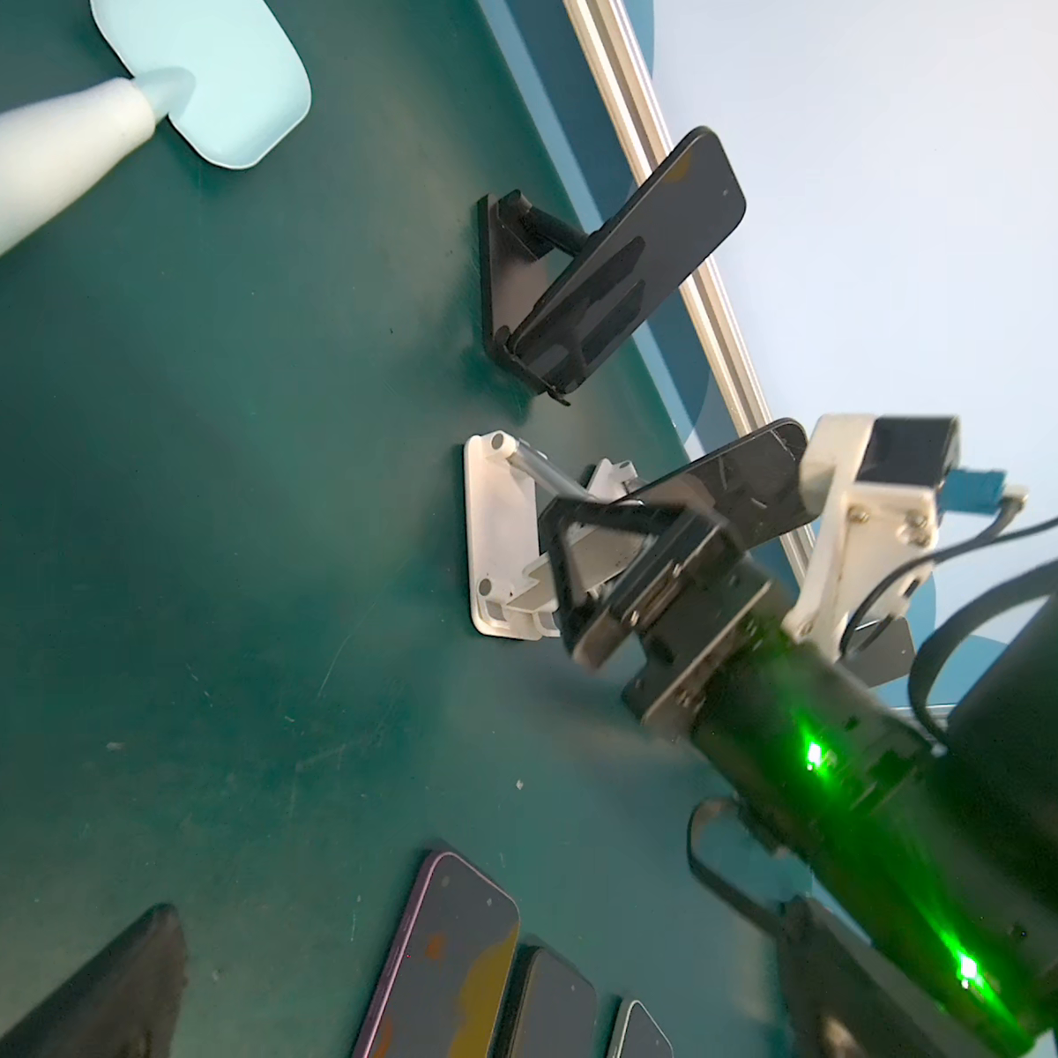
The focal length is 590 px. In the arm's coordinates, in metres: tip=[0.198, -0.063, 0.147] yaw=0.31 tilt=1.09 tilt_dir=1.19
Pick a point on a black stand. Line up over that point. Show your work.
Black stand: pixel (505, 274)
Spot straight below the gripper: (122, 860)
Gap right in the image ≈ 0.182 m
Gap up in the image ≈ 0.319 m
Image right, in the arm's axes = (cos(yaw), sin(yaw)) = (cos(0.31), sin(0.31)) = (0.952, 0.305)
Image up, in the arm's axes = (-sin(yaw), cos(yaw)) = (-0.305, 0.952)
Move = gap right × image right + gap up × image up = 0.182 × (0.952, 0.305) + 0.319 × (-0.305, 0.952) = (0.076, 0.359) m
New position = tip + move = (0.198, -0.063) + (0.076, 0.359) = (0.274, 0.296) m
Distance to move = √(0.076² + 0.359²) = 0.367 m
Already lined up (within 0.02 m)? 0.367 ≥ 0.02, so no
